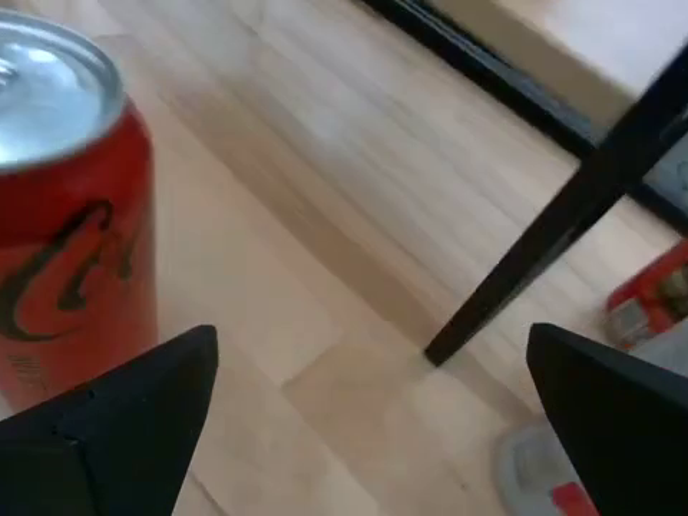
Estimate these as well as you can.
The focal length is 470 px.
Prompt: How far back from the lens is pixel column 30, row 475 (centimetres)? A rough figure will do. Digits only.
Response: 5

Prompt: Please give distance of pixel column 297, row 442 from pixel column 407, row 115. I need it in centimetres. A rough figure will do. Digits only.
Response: 27

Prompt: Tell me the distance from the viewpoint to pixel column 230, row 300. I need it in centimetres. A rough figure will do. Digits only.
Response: 22

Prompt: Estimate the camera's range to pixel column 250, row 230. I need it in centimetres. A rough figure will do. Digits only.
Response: 25

